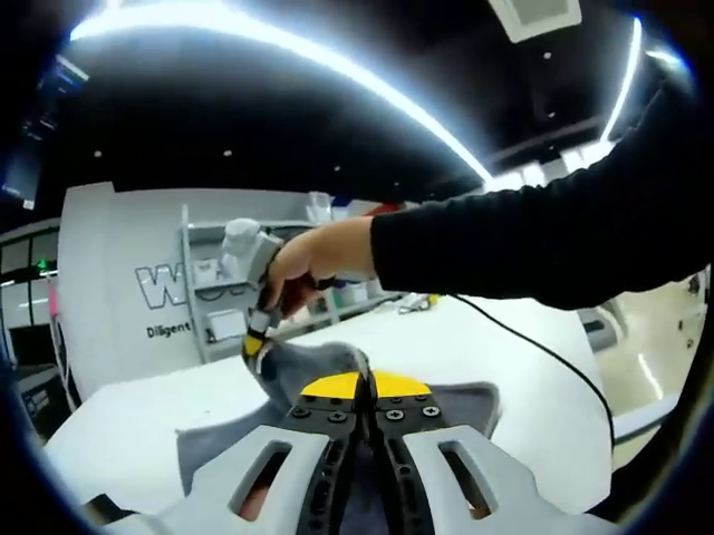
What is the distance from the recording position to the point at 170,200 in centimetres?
210.6

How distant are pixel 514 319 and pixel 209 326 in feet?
7.755

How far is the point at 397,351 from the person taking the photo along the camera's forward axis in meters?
0.556

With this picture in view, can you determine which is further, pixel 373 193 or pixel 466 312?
pixel 373 193

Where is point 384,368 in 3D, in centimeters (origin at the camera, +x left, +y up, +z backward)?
(-4.9, -22.0, -46.7)

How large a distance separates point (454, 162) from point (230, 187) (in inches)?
156.49

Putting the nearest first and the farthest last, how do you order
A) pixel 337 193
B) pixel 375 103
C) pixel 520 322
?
1. pixel 520 322
2. pixel 375 103
3. pixel 337 193

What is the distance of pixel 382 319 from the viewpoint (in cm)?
107.8

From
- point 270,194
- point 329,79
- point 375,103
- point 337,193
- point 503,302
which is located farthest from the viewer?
point 337,193

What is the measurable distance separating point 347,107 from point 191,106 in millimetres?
1762

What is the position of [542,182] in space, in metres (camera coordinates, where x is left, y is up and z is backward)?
(-4.029, 1.840, -3.854)

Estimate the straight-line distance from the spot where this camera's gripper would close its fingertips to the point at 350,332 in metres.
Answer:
0.853

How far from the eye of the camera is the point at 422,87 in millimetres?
2224

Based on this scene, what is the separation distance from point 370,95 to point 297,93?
847 mm

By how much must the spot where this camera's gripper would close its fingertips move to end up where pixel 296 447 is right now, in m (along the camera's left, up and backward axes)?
(0.016, -0.001, 0.074)

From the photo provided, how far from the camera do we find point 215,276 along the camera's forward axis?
74.91 inches

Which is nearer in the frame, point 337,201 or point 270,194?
point 270,194

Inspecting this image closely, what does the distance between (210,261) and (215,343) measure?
2.555 ft

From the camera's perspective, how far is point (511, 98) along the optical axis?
2351 millimetres

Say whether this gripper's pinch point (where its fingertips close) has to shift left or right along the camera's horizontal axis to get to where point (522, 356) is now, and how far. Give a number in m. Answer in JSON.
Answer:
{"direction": "right", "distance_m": 0.273}

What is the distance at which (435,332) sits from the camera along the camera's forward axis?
63.4 centimetres

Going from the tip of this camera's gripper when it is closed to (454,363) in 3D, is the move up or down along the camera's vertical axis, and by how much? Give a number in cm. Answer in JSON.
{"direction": "down", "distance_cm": 13.3}

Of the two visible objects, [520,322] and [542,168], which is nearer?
[520,322]

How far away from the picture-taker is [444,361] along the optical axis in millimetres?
411

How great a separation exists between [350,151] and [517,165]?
3.916m

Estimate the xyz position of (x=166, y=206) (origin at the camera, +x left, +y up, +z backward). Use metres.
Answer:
(2.346, 0.703, -2.064)

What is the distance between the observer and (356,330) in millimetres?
975
